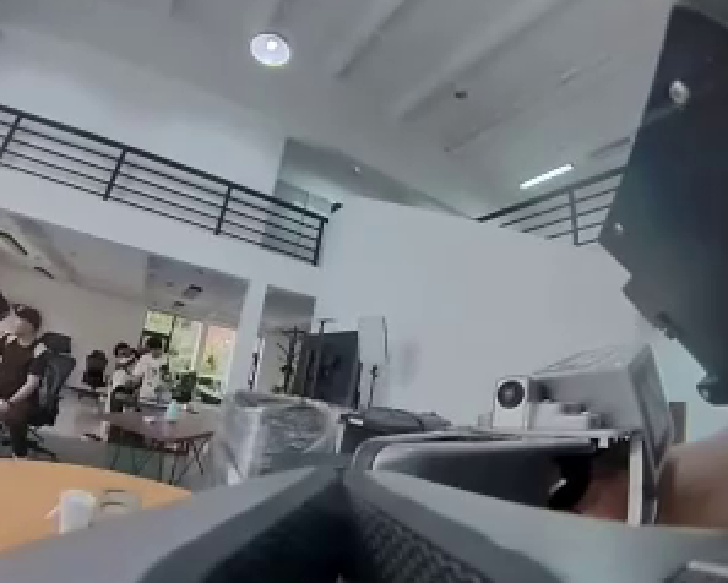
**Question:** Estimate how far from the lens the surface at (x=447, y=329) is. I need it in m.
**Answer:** 3.46 metres

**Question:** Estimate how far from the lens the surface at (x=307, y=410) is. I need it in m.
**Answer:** 2.02 metres

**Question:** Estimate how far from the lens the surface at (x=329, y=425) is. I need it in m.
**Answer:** 2.08 metres

